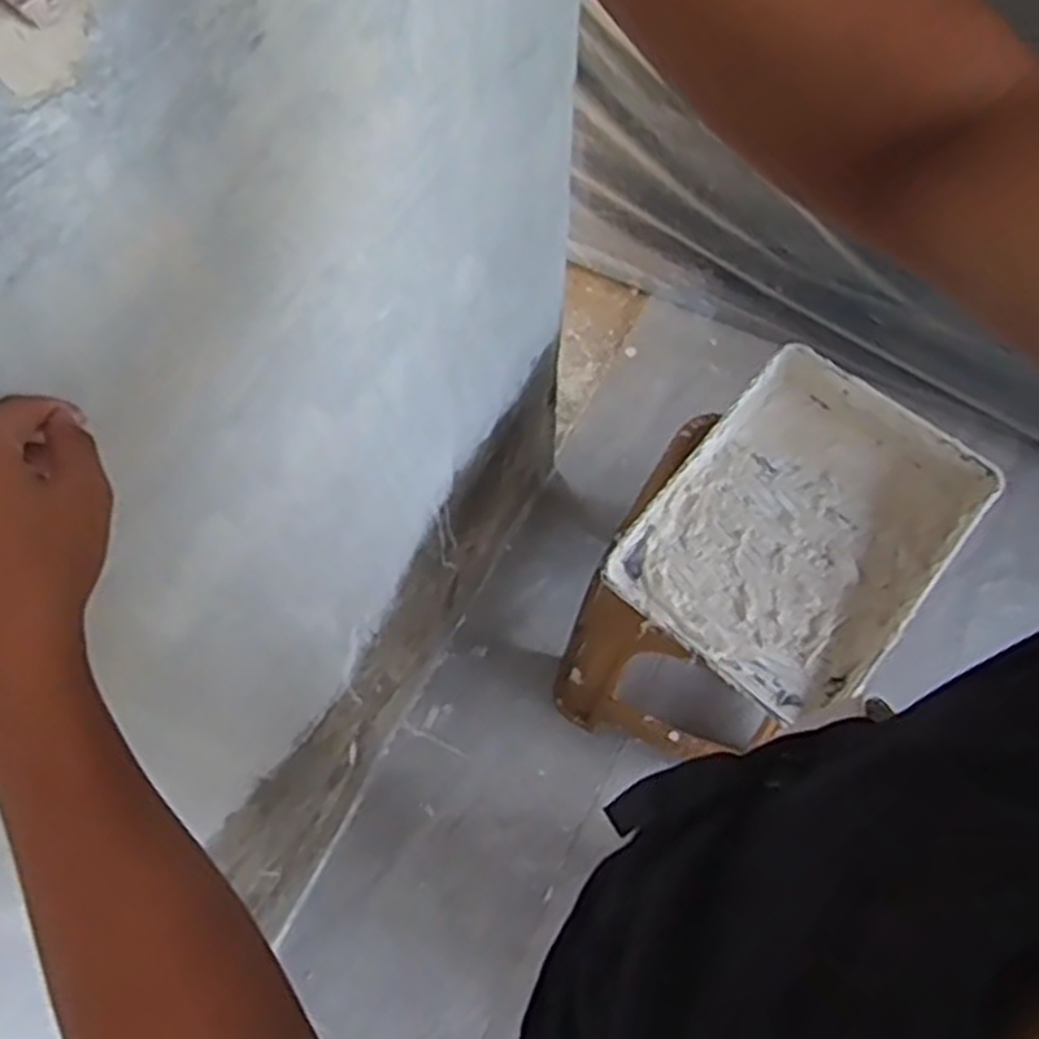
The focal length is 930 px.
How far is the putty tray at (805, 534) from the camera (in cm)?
100.2
